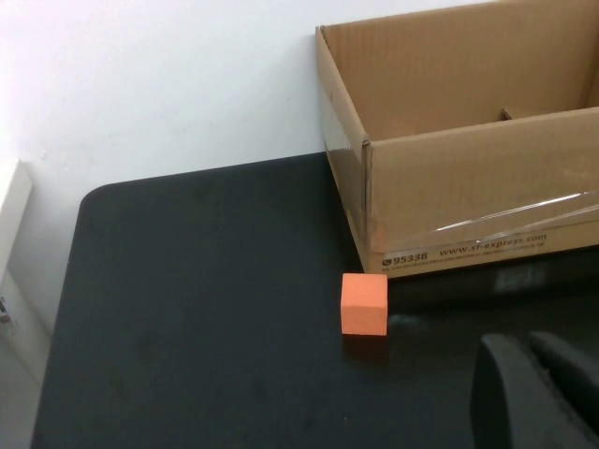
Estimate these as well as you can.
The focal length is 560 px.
* **depth order the spot at [521, 60] vs the orange cube near [364, 303] - farther:** The spot at [521, 60]
* **farther of the spot at [561, 253] and the spot at [237, 398]:** The spot at [561, 253]
* **camera range to the spot at [244, 328]:** 0.487 meters
* **the orange cube near [364, 303] / the spot at [244, 328] distance:** 0.109 meters
